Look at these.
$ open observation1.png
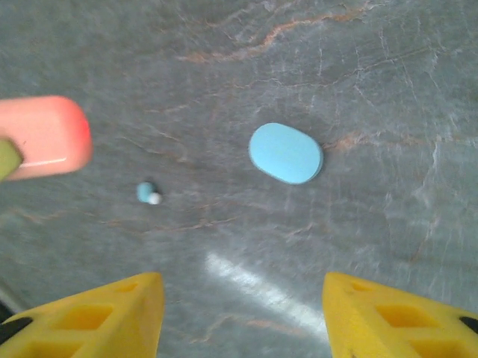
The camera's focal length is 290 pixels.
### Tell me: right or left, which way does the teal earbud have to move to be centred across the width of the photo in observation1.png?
Right

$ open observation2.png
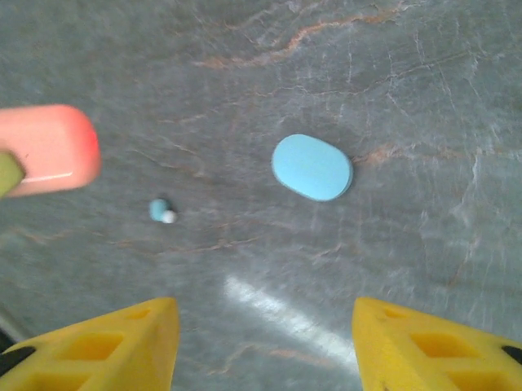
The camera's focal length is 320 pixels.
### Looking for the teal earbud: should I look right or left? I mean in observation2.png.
Left

